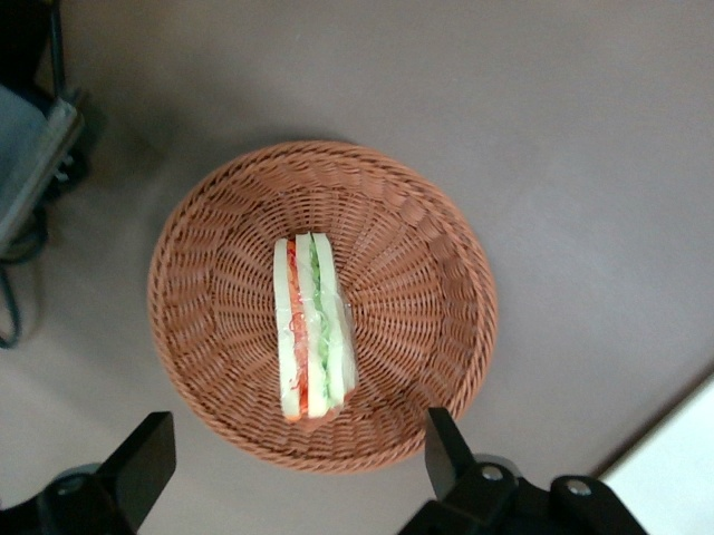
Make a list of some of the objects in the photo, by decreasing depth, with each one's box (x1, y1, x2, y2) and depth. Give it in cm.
1. brown wicker basket: [148, 142, 496, 473], 38.2 cm
2. wrapped sandwich: [273, 233, 357, 427], 30.2 cm

